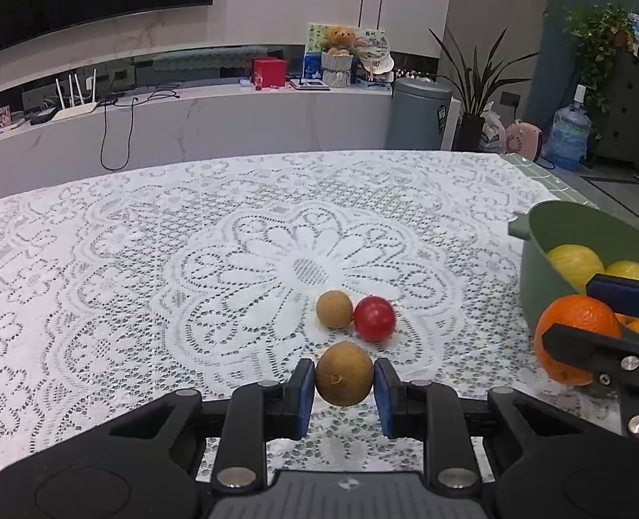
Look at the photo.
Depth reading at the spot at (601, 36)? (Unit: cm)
166.0
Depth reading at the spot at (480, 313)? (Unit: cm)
28.7
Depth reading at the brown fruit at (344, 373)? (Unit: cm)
14.1
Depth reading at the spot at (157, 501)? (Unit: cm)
4.9
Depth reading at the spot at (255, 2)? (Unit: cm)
138.3
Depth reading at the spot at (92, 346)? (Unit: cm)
23.4
